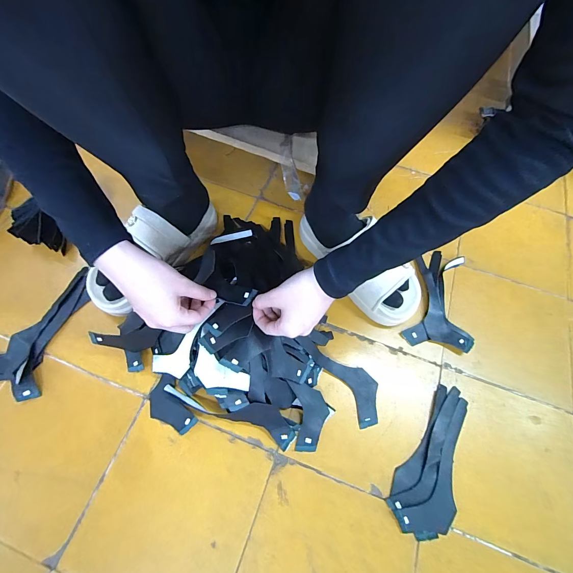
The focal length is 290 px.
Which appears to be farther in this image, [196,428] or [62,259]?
[62,259]

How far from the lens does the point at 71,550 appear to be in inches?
13.61

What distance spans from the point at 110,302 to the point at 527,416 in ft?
2.083

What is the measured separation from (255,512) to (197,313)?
26.1 centimetres

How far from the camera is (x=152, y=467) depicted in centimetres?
38.3

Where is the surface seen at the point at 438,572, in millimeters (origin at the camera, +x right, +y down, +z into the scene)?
(180, 339, 346)

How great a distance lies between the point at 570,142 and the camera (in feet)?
0.681

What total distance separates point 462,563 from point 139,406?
0.455 m

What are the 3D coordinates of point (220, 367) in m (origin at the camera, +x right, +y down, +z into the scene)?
(-0.085, 0.106, 0.381)

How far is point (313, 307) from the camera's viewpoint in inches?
12.81

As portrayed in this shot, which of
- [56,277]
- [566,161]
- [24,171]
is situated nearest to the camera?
[566,161]

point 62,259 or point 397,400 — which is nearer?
point 397,400

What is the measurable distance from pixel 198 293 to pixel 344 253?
0.614ft

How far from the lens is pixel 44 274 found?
492mm

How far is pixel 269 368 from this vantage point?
15.39 inches

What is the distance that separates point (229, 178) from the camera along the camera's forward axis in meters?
0.600

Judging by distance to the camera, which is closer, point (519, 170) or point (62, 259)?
point (519, 170)

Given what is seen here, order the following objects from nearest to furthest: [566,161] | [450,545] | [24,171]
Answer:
[566,161] < [24,171] < [450,545]

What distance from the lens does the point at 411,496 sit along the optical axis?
0.377 metres

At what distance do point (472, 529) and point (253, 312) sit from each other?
1.262ft

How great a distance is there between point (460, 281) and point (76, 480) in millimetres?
648

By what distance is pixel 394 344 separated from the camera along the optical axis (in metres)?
0.470

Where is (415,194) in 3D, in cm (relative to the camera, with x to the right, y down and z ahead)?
(12.6, -9.0, 28.6)
